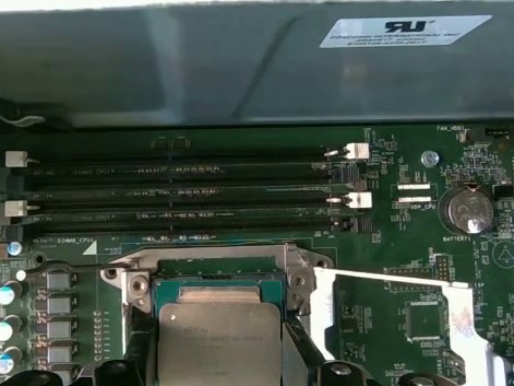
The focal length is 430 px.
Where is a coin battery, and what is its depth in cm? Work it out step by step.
Position in the image: (468, 211)
Endpoints: (444, 211), (494, 211)
Apparent size = 494 - 444 = 50 px
True size ≈ 2.2 cm
Depth = focal length * true size / apparent size = 430 * 2.2 / 50 = 18.9 cm
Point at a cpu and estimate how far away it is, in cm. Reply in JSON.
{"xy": [217, 349], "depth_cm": 14.8}
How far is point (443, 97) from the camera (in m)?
0.159
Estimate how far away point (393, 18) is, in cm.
8.3
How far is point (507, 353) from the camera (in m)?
0.191
